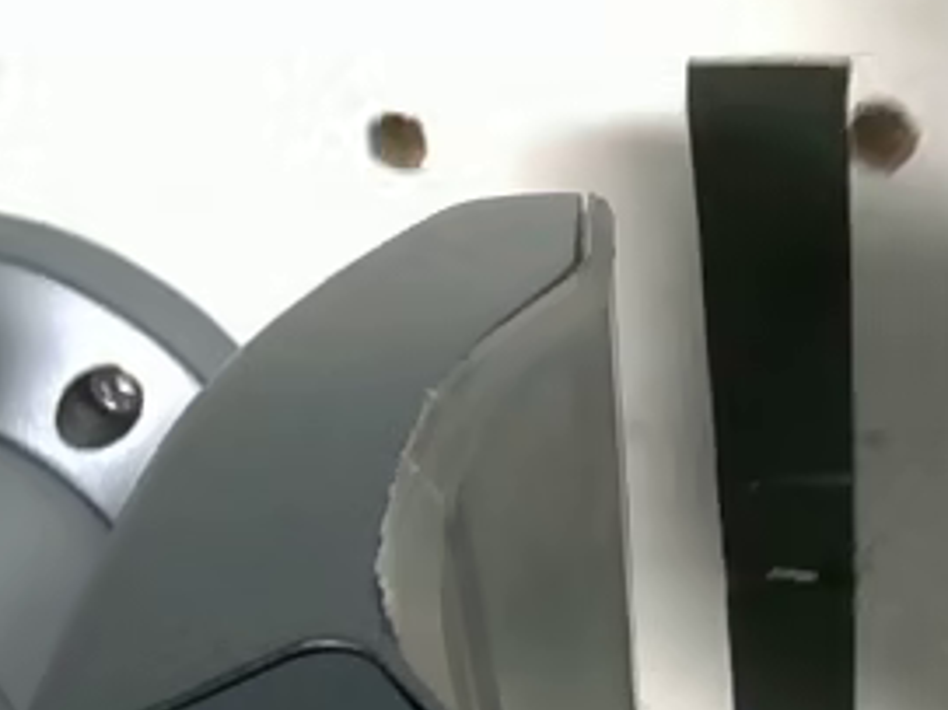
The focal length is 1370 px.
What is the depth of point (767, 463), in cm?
19.8
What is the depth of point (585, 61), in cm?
17.3
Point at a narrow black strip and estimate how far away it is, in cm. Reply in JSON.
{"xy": [764, 117], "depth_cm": 17.1}
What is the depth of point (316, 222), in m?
0.195
